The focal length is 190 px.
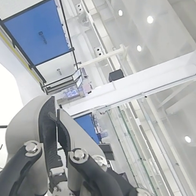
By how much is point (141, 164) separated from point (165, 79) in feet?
8.596

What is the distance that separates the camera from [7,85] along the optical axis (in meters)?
0.593

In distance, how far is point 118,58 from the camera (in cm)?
518.4

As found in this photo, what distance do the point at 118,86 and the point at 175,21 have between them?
1.756 meters

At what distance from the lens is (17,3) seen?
204.0cm

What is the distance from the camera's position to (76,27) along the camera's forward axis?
5175 mm

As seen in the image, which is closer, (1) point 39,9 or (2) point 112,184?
(2) point 112,184

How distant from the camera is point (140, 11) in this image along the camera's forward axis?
16.003ft

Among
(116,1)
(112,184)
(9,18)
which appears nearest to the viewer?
(112,184)

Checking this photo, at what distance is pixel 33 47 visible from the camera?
8.992 feet

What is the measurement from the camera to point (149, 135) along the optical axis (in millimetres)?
5294

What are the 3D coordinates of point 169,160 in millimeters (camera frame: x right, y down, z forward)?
(1777, 1602, 4930)

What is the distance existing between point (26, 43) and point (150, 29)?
3.296 meters

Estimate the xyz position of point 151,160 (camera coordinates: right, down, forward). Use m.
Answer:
(1.429, 1.737, 5.202)

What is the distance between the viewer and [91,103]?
3915 millimetres

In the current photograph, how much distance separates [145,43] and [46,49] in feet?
9.762

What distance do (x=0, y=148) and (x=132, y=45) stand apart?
537.6 centimetres

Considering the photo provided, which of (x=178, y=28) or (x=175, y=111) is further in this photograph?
(x=175, y=111)

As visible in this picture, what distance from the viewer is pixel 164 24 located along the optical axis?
14.543 ft

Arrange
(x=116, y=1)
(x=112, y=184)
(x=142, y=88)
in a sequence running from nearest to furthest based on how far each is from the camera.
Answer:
(x=112, y=184), (x=142, y=88), (x=116, y=1)

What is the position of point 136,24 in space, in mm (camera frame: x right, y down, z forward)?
(919, -1865, 4950)

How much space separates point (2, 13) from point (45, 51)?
3.177 ft

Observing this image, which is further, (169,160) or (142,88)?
(169,160)
